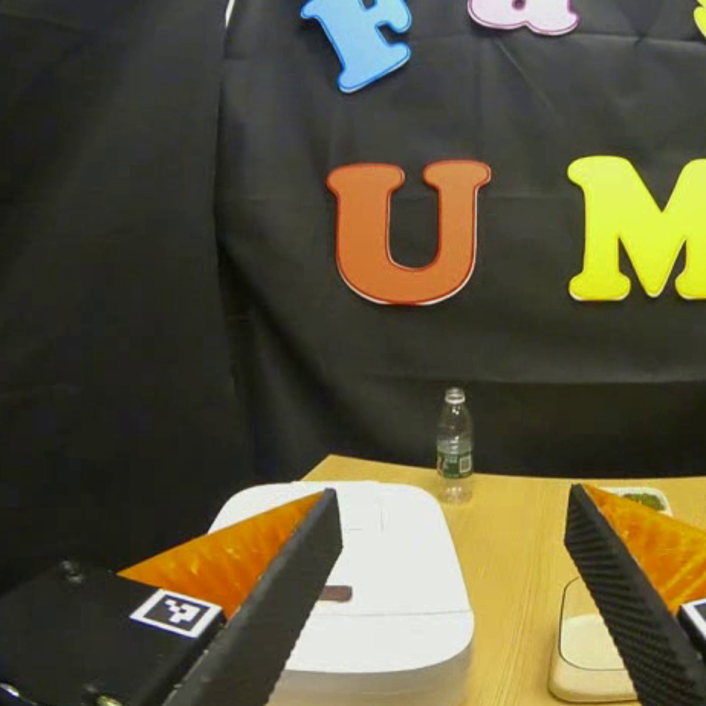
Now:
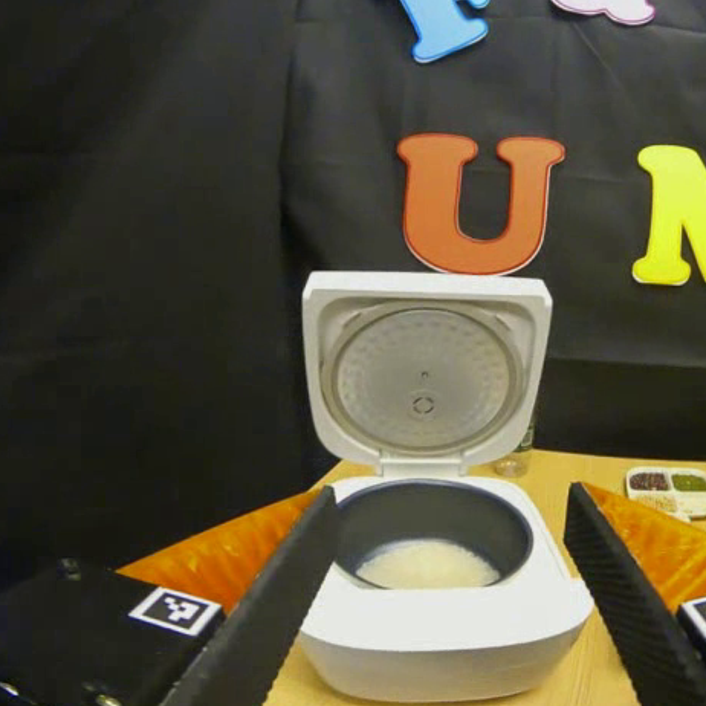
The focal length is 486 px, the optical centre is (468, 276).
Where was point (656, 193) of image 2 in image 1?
[589, 206]
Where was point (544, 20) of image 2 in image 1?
[466, 38]
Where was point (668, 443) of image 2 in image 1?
[619, 462]
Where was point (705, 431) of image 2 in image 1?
[658, 448]
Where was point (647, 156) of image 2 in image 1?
[577, 169]
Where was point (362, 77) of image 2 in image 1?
[291, 110]
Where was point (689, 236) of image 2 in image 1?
[627, 248]
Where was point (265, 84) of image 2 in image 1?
[196, 124]
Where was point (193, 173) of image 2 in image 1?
[129, 216]
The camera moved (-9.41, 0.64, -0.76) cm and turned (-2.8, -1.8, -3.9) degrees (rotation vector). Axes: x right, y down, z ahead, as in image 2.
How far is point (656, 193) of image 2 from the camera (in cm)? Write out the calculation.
Match in image 1: (589, 206)
Lens distortion: too large to triangulate
Depth ≈ 81.5 cm
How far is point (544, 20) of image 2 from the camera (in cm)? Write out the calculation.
Match in image 1: (466, 38)
Lens distortion: too large to triangulate
Depth ≈ 82.7 cm
